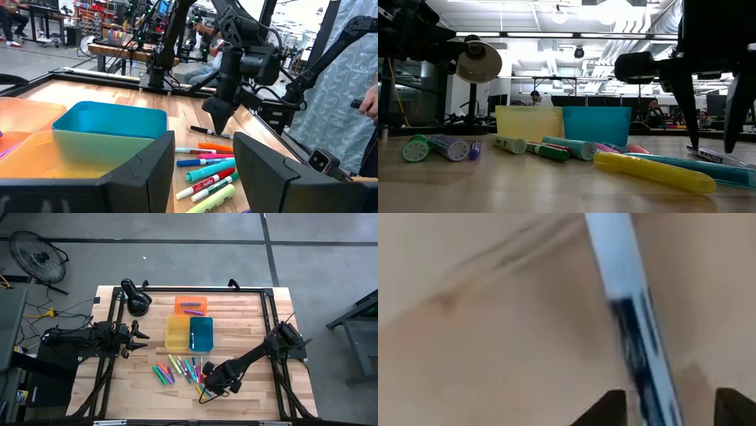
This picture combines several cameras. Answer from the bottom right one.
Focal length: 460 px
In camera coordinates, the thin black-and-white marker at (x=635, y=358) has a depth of 10.8 centimetres.
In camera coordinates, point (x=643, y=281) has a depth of 10.5 centimetres.
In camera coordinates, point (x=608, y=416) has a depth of 8.8 centimetres.
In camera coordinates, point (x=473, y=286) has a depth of 11.1 centimetres.
